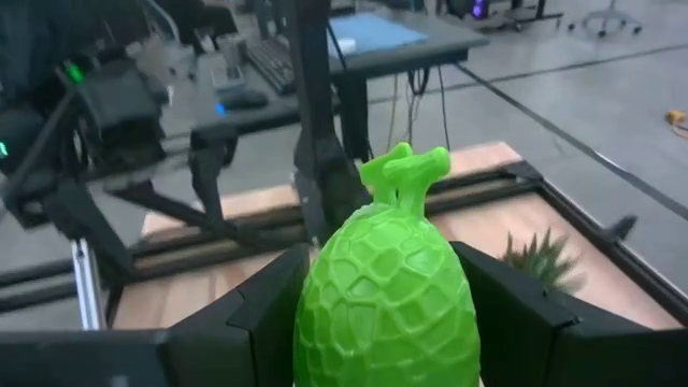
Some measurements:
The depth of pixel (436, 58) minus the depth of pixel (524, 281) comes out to 836 millimetres.
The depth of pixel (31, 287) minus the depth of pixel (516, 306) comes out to 472 millimetres.
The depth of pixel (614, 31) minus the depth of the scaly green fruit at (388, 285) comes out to 3800 millimetres.
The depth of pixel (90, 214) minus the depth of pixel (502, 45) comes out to -3542 millimetres.
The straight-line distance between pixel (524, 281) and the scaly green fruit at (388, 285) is 31 millimetres.
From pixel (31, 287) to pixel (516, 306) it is 718 millimetres.
